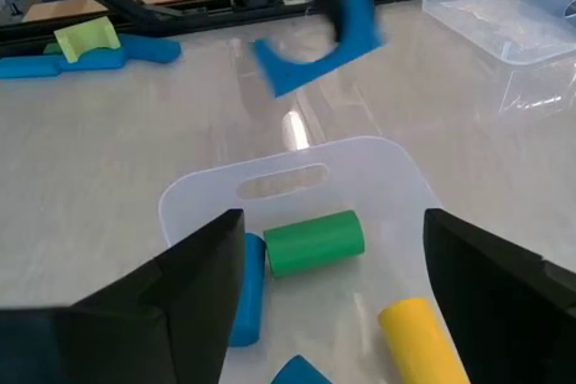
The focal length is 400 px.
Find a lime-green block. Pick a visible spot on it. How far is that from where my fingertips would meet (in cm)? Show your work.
Where the fingertips would meet: pixel (333, 233), depth ≈ 10.9 cm
Lime-green block: pixel (92, 35), depth ≈ 46.0 cm
Forward = object depth - fingertip depth = 46.0 - 10.9 = 35.1 cm
Right of the fingertips ≈ -24.5 cm
Down from the fingertips ≈ -16.9 cm
Straight-line distance = √(forward² + right² + down²) = √(35.1² + (-24.5)² + (-16.9)²) = 46.0 cm
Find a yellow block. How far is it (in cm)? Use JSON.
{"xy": [420, 346], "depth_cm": 20.0}
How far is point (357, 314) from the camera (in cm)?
24.5
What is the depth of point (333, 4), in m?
0.205
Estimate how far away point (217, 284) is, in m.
0.078
